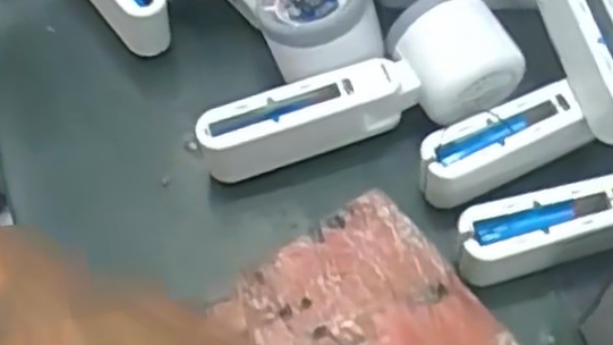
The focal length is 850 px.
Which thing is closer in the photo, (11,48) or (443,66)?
(443,66)

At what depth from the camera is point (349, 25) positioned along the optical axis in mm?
419

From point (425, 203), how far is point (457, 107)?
5.3 cm

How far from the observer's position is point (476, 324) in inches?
14.49

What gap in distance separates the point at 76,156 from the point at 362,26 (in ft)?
0.569

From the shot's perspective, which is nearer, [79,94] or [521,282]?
[521,282]

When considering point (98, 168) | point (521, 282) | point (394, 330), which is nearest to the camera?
point (394, 330)

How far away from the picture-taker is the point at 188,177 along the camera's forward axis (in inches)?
17.60

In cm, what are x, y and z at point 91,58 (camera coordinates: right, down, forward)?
(-11.8, -6.4, 48.3)

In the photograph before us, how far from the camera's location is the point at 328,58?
431 millimetres

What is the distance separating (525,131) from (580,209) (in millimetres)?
46

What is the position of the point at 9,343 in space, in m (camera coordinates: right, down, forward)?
(-0.085, 0.049, 0.265)

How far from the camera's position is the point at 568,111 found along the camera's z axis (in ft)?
1.347

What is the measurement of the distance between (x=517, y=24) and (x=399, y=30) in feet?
0.328

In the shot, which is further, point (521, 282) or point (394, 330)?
point (521, 282)

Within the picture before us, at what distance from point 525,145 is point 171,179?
179 mm

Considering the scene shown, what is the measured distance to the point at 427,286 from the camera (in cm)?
37.4

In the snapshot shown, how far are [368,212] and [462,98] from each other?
0.287 feet

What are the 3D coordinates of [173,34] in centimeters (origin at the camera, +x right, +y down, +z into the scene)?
(-7.3, -7.7, 48.1)

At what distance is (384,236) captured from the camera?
0.384m

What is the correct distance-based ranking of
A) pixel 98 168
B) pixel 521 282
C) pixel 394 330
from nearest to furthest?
pixel 394 330 < pixel 521 282 < pixel 98 168

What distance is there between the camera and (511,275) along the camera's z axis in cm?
41.0

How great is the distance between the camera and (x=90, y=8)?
481 millimetres
